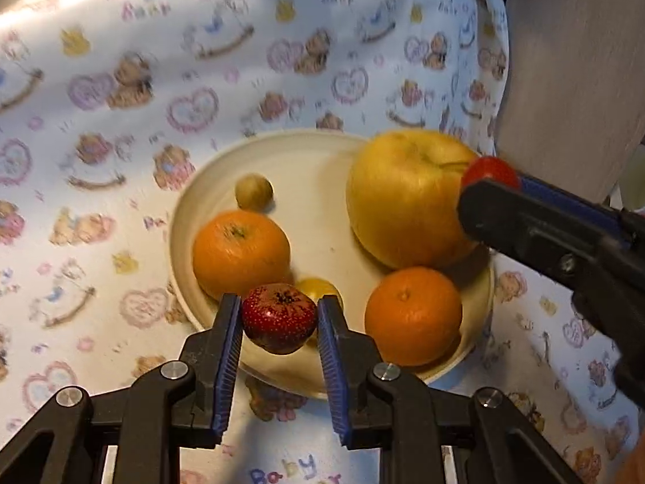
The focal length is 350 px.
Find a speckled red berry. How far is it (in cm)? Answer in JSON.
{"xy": [279, 318], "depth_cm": 10.8}
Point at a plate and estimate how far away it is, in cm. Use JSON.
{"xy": [323, 158], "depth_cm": 26.3}
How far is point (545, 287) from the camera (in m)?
0.216
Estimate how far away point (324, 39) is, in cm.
23.2
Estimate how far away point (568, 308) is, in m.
0.201
